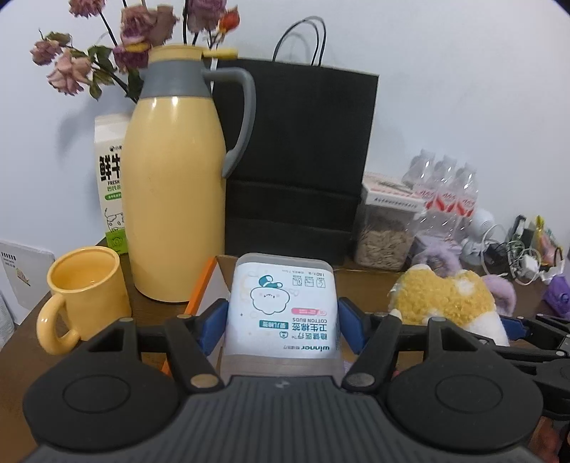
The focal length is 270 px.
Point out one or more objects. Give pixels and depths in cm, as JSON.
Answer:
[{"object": "black paper bag", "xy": [299, 157], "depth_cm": 39.7}, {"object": "yellow mug", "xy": [86, 292], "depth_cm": 20.5}, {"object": "milk carton", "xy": [112, 185], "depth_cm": 34.4}, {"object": "plush toy", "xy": [445, 299], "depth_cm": 17.2}, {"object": "open cardboard box", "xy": [360, 281], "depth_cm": 31.8}, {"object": "yellow thermos jug", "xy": [175, 199], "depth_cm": 26.9}]

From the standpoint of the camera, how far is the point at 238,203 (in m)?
0.429

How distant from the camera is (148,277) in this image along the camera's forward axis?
30.0 cm

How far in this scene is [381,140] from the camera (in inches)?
19.09

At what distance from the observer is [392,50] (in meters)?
0.398

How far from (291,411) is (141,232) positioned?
0.937 ft

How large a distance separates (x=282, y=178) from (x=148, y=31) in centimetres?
30.1

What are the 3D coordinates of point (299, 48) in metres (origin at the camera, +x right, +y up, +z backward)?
(0.030, 0.354, -0.407)

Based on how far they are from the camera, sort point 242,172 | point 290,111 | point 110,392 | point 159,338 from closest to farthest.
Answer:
1. point 110,392
2. point 159,338
3. point 290,111
4. point 242,172

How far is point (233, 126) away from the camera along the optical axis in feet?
1.256

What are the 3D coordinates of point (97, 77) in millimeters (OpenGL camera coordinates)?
(-281, 243, -273)

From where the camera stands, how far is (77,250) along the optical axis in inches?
10.13

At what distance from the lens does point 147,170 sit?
0.249 metres

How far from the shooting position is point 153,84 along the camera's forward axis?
23.1cm

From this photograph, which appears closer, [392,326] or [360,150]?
[392,326]

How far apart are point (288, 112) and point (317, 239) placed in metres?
0.213

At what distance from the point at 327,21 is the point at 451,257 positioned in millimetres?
481

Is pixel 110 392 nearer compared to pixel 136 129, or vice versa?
pixel 110 392
